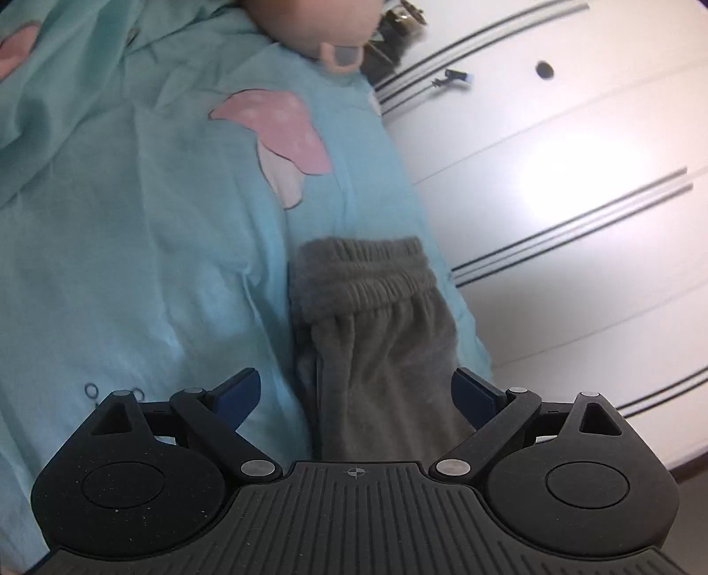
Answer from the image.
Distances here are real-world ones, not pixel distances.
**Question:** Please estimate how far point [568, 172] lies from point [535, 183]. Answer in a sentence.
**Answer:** The estimated distance from point [535, 183] to point [568, 172] is 15.5 cm.

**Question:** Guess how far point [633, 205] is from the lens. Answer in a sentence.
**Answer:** The distance from the camera to point [633, 205] is 96.1 cm.

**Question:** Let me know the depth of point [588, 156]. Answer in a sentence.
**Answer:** Point [588, 156] sits 100.4 cm from the camera.

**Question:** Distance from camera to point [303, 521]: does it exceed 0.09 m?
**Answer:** no

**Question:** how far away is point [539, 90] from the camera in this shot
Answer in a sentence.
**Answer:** From the lens, point [539, 90] is about 101.7 cm away.

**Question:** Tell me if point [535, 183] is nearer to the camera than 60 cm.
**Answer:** no

